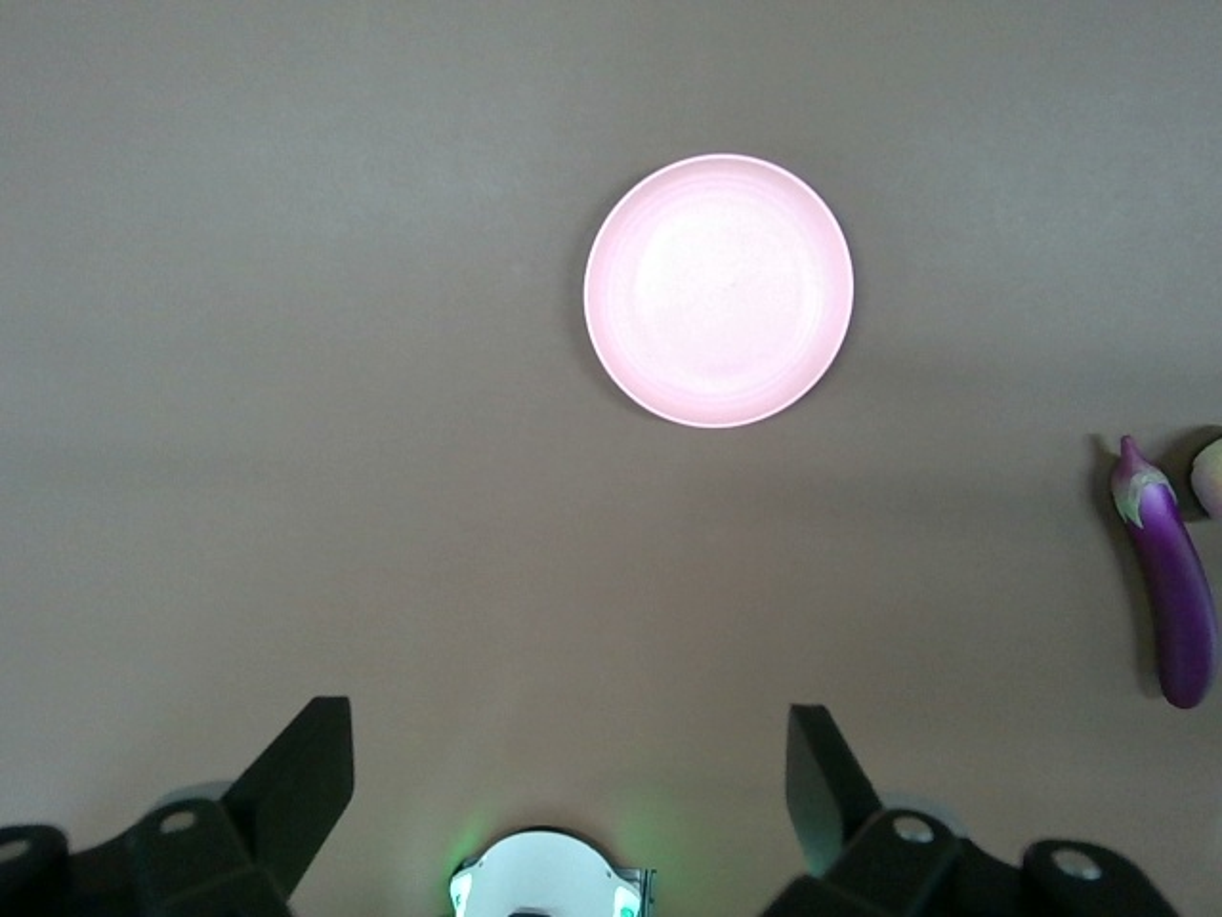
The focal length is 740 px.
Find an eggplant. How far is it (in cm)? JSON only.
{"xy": [1180, 600], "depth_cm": 57.4}
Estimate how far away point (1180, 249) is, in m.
0.545
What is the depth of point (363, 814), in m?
0.723
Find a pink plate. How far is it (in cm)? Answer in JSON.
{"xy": [718, 272], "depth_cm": 56.0}
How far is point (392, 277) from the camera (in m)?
0.581
